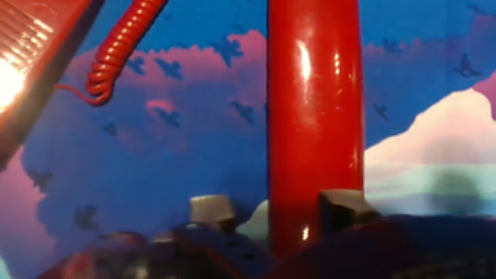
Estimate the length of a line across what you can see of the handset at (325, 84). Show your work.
Actual size ≈ 4.8 cm
Endpoints: (266, 85), (362, 84)
Apparent size = √((362 - 266)² + (85 - 84)²) = 96 px
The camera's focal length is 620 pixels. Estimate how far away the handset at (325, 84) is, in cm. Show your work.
Depth = focal length × actual size / apparent size = 620 × 4.8 / 96 = 31.0 cm
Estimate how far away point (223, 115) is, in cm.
35.9
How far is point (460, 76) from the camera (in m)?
0.357
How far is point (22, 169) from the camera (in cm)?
35.9
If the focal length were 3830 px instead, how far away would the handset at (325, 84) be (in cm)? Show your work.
Depth = focal length × actual size / apparent size = 3830 × 4.8 / 96 = 191.5 cm
